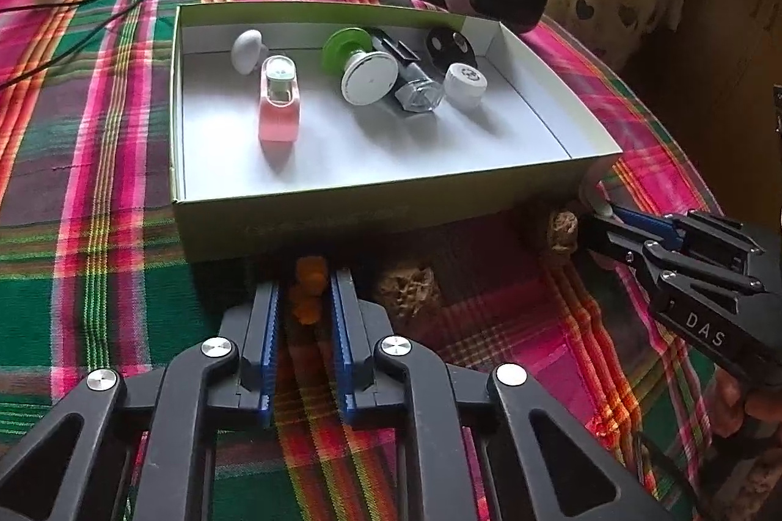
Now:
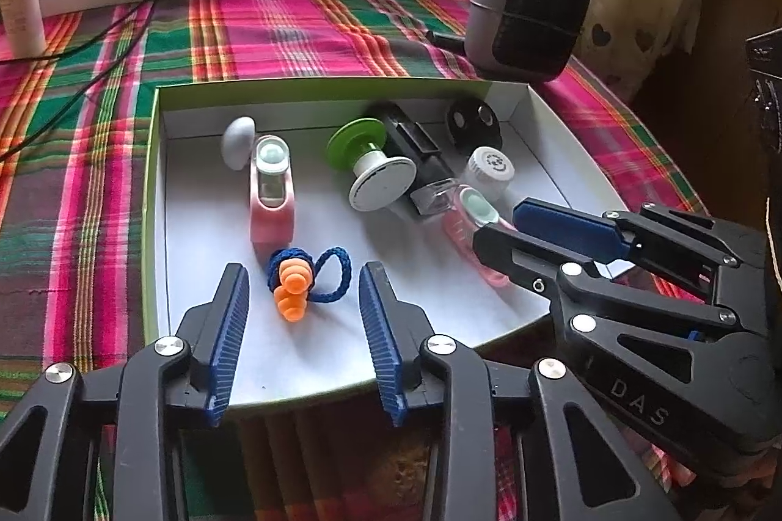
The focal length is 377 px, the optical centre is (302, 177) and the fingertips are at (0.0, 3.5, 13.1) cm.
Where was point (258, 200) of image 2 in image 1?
[268, 99]
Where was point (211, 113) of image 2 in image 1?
[223, 29]
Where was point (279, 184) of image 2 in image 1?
[286, 89]
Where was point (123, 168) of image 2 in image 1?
[143, 75]
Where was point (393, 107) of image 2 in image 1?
[378, 31]
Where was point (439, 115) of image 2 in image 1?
[419, 40]
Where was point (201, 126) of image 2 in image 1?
[214, 40]
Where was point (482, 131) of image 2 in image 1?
[458, 55]
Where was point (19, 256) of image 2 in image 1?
[45, 143]
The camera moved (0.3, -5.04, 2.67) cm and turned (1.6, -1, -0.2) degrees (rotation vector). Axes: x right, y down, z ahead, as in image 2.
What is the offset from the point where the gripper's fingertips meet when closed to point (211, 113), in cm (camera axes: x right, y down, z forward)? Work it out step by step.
Match in image 1: (223, 29)
Lens distortion: too large to triangulate
Depth by eye ~ 19.0 cm
Right of the camera ~ -4.8 cm
Down from the camera ~ -3.3 cm
Offset = (right, down, depth) - fingertips = (-4.8, -3.3, 19.0) - (0.0, 3.5, 13.1) = (-4.8, -6.8, 5.9) cm
Would the fingertips close on that exact spot? no
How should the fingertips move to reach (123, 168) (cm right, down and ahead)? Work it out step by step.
Match in image 1: (143, 75)
Lens distortion: too large to triangulate
Depth by eye ~ 18.0 cm
Right of the camera ~ -9.3 cm
Down from the camera ~ -0.4 cm
Offset = (right, down, depth) - fingertips = (-9.3, -0.4, 18.0) - (0.0, 3.5, 13.1) = (-9.3, -3.9, 4.9) cm
Would the fingertips close on that exact spot? no
